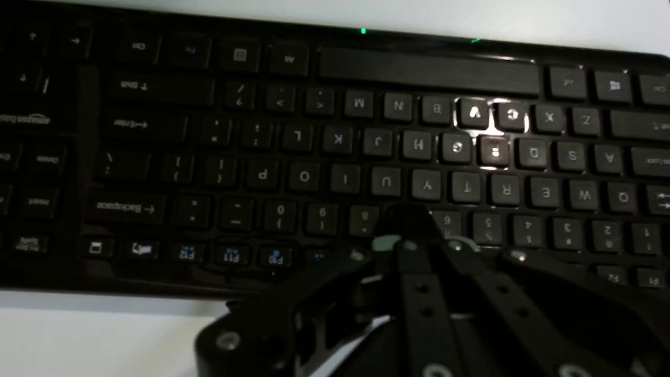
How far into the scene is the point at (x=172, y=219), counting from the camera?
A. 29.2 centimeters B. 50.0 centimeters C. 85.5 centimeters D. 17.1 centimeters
D

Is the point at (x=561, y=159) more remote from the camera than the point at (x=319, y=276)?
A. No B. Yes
B

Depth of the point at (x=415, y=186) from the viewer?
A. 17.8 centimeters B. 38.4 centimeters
A

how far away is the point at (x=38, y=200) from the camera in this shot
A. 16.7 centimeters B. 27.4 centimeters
A

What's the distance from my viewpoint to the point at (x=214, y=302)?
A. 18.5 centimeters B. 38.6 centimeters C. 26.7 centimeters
A

